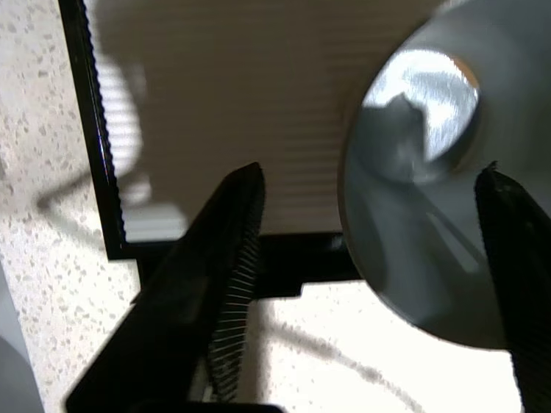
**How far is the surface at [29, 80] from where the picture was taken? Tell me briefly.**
About 27.8 centimetres from the camera.

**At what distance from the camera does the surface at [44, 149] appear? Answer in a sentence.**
I'd say 28.9 centimetres.

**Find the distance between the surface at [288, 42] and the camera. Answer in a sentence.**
That's 20.4 centimetres.

